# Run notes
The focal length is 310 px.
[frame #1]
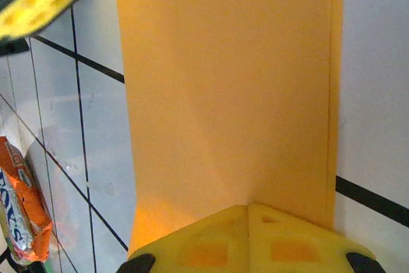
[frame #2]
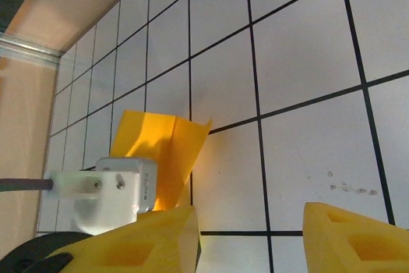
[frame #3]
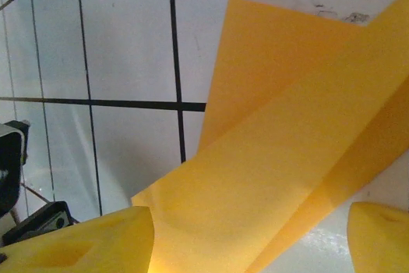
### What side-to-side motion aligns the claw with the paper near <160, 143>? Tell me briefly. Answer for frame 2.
I'd say 8.9 cm left.

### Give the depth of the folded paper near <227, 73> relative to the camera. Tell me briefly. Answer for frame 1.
The camera is 8.7 cm from the folded paper near <227, 73>.

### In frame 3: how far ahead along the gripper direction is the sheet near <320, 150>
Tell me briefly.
Around 0.9 cm forward.

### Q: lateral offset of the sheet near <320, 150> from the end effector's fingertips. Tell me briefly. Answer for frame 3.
Should be 2.1 cm right.

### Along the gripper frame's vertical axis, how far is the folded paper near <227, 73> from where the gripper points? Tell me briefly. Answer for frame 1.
The folded paper near <227, 73> is 4.2 cm up.

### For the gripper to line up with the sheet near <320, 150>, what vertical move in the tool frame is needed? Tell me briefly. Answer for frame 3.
Should be 2.0 cm up.

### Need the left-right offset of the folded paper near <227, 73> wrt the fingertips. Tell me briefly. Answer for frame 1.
About 0.6 cm left, I think.

